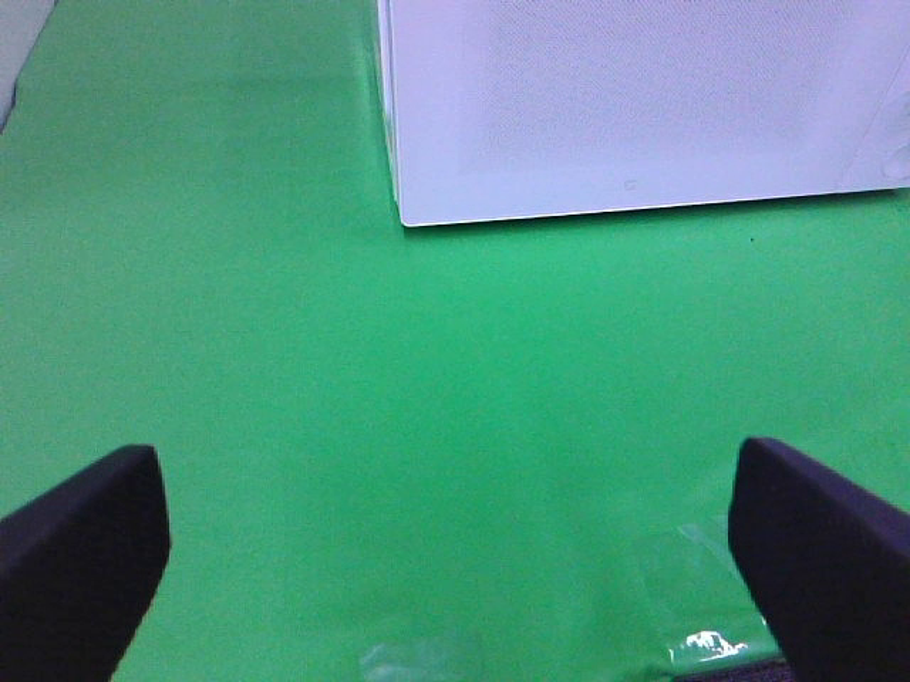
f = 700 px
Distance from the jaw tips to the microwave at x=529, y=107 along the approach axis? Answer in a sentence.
Along the tool axis, the microwave at x=529, y=107 sits beyond the tool tip by 38.8 centimeters.
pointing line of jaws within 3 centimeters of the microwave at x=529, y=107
no
